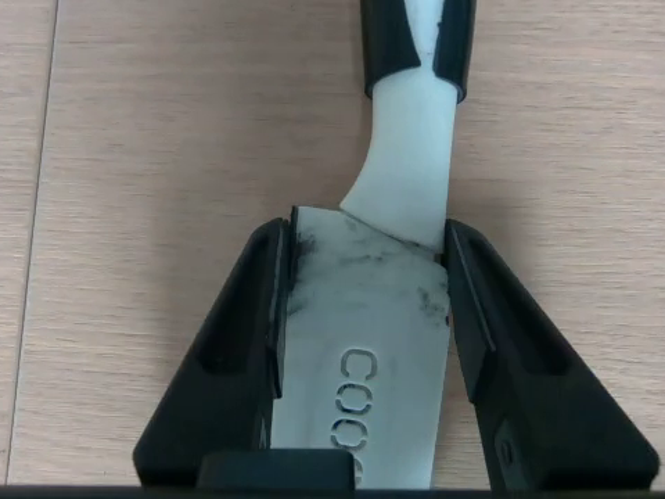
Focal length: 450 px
camera to the knife near x=403, y=165 distance pls
A rough figure will do.
Answer:
0.12 metres
Depth of the spot at pixel x=130, y=140 from the viewer? A rough figure will do.
Answer:
0.13 metres
What distance separates the spot at pixel x=450, y=125 from the camera? A rough figure will do.
Answer:
0.12 metres
Estimate how far from the lens the spot at pixel x=643, y=46 is. A rough figure will do.
Answer:
0.13 metres
Work out how far the table near x=142, y=165 is from the camera's viewpoint. A rough figure will do.
Answer:
0.13 metres
